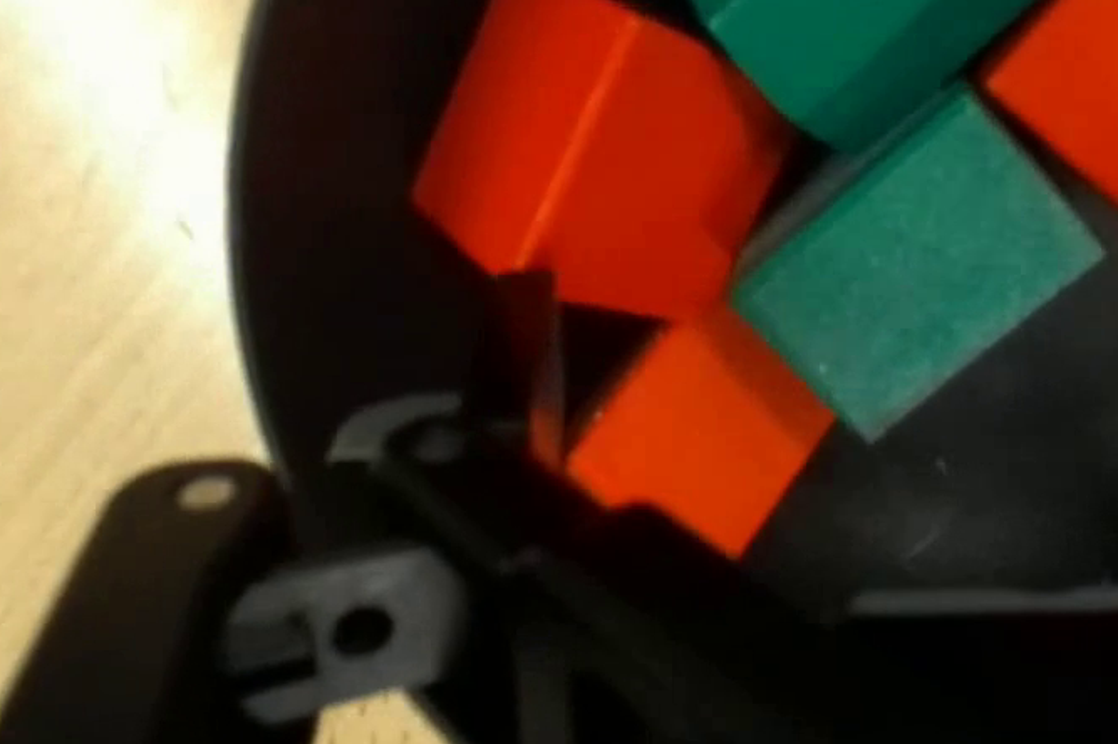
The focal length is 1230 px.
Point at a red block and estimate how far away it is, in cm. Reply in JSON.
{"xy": [599, 171], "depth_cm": 14.6}
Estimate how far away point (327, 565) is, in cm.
10.9
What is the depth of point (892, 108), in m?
0.149
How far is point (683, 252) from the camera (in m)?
0.161
